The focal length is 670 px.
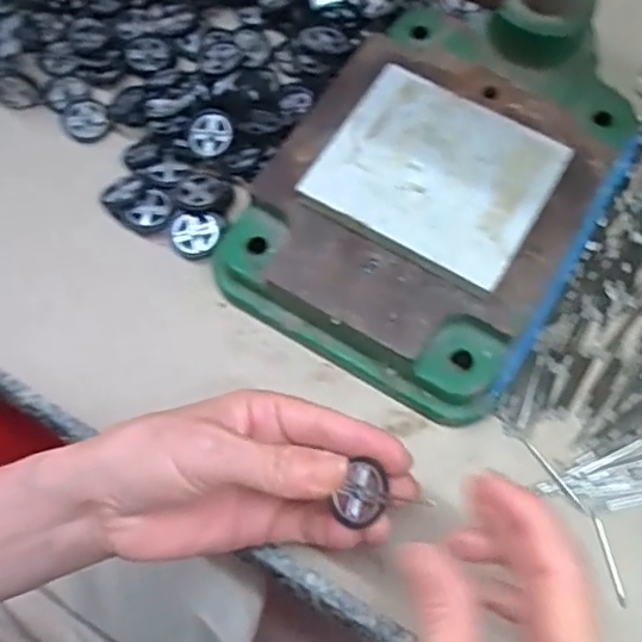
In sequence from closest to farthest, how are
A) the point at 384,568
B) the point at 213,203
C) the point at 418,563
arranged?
the point at 418,563 → the point at 384,568 → the point at 213,203

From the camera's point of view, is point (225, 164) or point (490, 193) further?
point (225, 164)

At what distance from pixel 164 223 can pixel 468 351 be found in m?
0.180

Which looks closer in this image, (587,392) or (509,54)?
(587,392)

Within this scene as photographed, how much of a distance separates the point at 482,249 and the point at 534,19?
137 millimetres

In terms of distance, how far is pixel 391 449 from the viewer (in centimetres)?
27.0

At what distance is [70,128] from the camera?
409 mm

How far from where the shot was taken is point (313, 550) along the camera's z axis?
0.314 m

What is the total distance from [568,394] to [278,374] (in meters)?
0.150

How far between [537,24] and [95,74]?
26.1cm

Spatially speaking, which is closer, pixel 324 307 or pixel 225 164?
pixel 324 307

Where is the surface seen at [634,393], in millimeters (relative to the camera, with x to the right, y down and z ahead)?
(161, 37, 333)

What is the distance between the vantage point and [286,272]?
0.328m

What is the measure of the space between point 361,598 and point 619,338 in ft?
0.615

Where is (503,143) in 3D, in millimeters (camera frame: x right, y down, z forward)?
(92, -89, 332)

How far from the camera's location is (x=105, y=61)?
421 mm

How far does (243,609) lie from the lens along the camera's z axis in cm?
61.2

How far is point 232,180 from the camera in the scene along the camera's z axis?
386 mm

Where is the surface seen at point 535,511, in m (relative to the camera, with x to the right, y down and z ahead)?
(0.071, 0.063, 0.217)

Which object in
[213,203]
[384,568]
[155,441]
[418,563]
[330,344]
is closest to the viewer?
[418,563]

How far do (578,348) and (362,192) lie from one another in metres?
0.139

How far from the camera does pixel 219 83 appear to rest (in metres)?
0.393

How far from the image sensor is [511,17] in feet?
1.133
